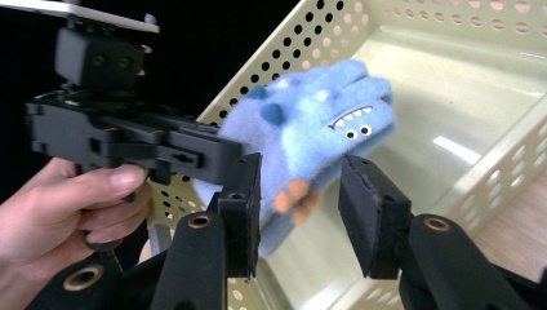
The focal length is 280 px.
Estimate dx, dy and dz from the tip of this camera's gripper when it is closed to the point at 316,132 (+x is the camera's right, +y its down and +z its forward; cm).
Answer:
(1.3, -1.8, 2.9)

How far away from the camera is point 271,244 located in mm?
147

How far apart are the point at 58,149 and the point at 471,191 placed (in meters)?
0.21

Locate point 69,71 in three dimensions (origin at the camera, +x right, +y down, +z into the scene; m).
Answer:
(-0.126, -0.051, 0.171)

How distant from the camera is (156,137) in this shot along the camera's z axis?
5.98 inches

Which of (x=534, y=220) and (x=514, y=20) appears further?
(x=514, y=20)

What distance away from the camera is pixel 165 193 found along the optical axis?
265 millimetres

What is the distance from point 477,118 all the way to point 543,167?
5.0cm

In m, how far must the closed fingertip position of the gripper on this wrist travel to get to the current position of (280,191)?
0.03

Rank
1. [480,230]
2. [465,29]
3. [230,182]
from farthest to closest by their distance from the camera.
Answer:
[465,29] → [480,230] → [230,182]

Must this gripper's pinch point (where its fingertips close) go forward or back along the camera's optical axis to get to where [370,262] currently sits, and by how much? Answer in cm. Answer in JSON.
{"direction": "back", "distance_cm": 3.5}

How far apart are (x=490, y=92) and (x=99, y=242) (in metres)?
0.30

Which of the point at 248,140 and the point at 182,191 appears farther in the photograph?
the point at 182,191

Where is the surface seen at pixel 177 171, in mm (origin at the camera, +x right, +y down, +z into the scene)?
(-53, 9, 156)

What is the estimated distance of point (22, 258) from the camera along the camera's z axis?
178mm

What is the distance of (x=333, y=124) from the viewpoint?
5.55 inches

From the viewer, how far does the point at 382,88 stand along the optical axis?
14.3cm

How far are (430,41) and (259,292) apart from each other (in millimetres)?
258

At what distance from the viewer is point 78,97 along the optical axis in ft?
0.57

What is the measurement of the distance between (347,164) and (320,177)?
1.61 inches

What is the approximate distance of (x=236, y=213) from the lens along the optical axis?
70 millimetres

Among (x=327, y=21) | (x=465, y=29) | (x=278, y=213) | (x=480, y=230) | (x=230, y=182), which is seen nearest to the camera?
(x=230, y=182)

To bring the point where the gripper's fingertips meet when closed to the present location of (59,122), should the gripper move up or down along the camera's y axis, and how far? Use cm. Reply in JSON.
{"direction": "up", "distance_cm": 2.5}

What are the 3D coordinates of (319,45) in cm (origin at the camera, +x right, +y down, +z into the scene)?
(4.5, -10.6, 27.3)

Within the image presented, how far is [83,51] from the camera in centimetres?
16.7

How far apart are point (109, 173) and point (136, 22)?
0.10 meters

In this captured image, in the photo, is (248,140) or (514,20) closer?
(248,140)
